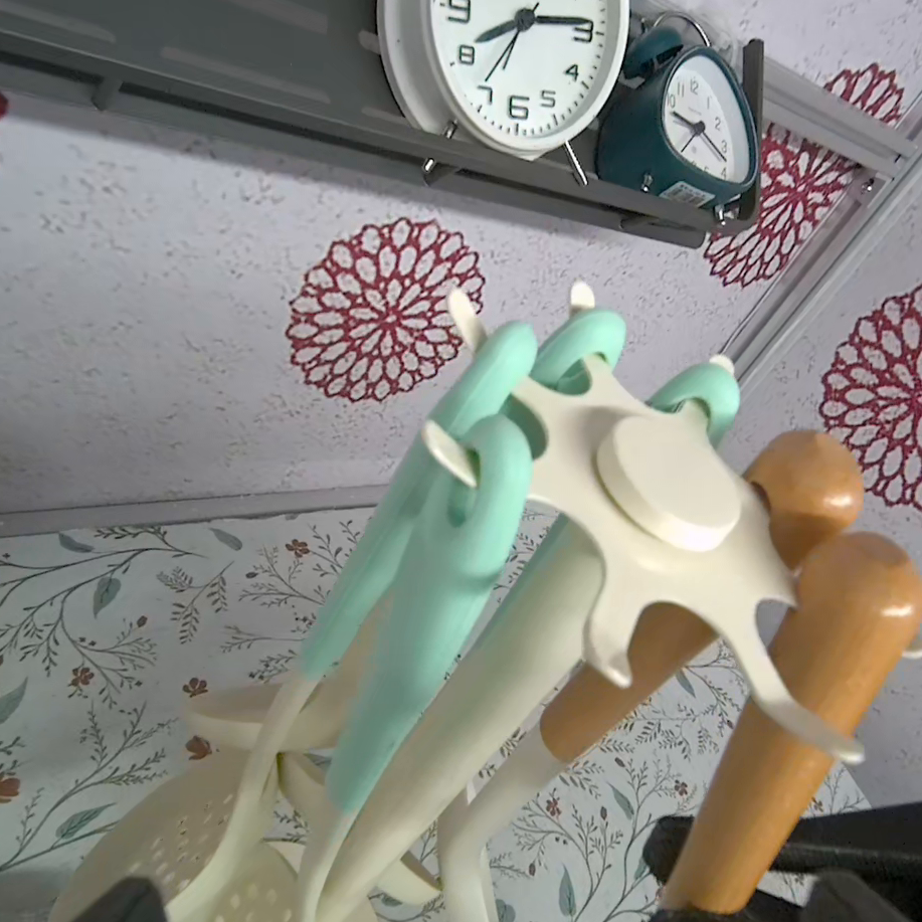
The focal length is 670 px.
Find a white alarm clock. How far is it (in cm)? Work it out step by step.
Position in the image: (500, 9)
Edges: (380, 44), (625, 44)
Span in the image = 625 − 380 = 245 px
Real span ≈ 11.2 cm
Distance = focal length × real span / span in the image = 670 × 11.2 / 245 = 30.6 cm
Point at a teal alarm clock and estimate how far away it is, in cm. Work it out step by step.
Position in the image: (681, 130)
Edges: (663, 197), (711, 50)
Span in the image = √((711 − 663)² + (197 − 50)²) = 155 px
Real span ≈ 9.0 cm
Distance = focal length × real span / span in the image = 670 × 9.0 / 155 = 38.9 cm
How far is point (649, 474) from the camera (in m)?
0.12
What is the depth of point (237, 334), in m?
0.48
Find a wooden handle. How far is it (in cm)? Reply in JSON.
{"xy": [807, 478], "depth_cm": 13.0}
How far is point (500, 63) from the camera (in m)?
0.30
